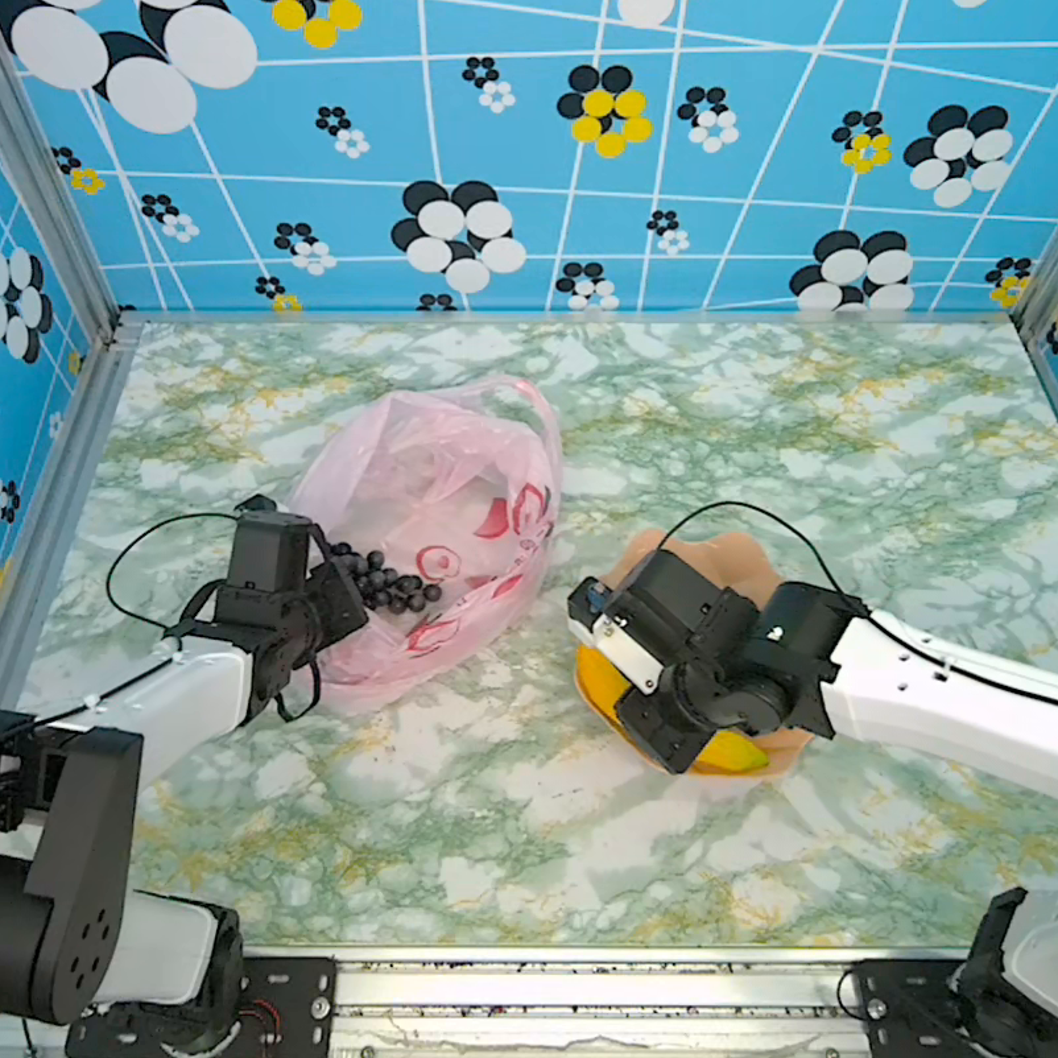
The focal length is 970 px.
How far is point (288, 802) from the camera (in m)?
0.857
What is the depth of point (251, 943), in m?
0.792
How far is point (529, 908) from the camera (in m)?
0.801
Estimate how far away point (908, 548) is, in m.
1.021
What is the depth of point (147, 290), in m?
1.232
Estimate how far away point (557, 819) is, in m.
0.846
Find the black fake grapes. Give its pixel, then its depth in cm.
(381, 587), 95.1 cm
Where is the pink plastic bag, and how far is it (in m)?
(457, 484), 1.051 m
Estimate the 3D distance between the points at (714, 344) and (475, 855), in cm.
65.6
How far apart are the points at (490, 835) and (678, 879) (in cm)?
16.3
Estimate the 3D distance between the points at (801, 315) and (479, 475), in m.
0.504
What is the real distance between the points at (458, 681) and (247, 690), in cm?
30.7
